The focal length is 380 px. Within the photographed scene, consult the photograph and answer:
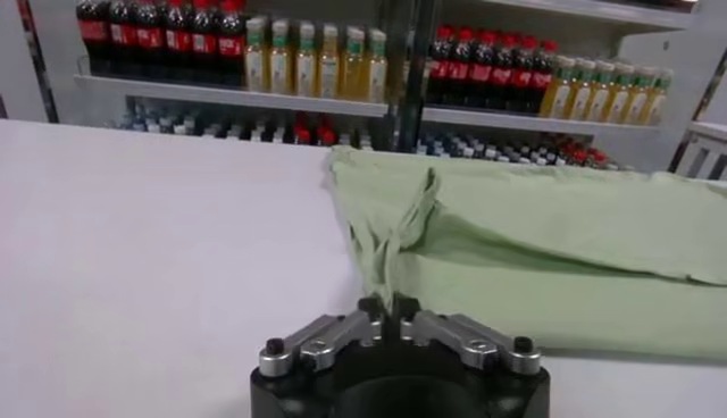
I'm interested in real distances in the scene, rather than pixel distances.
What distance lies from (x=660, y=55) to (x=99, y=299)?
5.816 ft

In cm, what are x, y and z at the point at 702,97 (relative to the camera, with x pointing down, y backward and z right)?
(-38.0, -119.9, 109.3)

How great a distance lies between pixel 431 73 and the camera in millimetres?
1161

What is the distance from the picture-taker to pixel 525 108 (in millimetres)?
1264

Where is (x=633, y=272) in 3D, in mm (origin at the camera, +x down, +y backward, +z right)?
(47, -305, 221)

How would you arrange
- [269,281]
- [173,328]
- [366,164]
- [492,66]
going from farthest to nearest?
[492,66]
[366,164]
[269,281]
[173,328]

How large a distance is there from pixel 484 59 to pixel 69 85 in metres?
1.246

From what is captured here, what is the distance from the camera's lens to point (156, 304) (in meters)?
0.215

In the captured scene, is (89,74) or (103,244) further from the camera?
(89,74)

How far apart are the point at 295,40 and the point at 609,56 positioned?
4.280 ft

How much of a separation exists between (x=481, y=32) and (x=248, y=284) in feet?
4.051

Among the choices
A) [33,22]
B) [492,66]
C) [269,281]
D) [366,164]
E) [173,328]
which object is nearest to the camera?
[173,328]

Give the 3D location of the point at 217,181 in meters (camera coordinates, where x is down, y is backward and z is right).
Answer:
(-0.033, -0.365, -0.143)

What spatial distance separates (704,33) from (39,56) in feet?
6.369

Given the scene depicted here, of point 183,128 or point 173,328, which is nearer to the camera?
point 173,328

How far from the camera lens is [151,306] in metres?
0.214

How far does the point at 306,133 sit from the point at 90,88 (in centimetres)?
61.9

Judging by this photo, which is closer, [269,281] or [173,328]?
[173,328]

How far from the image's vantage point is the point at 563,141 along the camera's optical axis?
1.453 meters

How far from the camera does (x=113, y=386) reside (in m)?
0.168

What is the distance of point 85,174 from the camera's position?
34.7 cm

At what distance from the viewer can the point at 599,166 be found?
1.330m

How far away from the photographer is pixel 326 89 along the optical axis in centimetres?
114.6
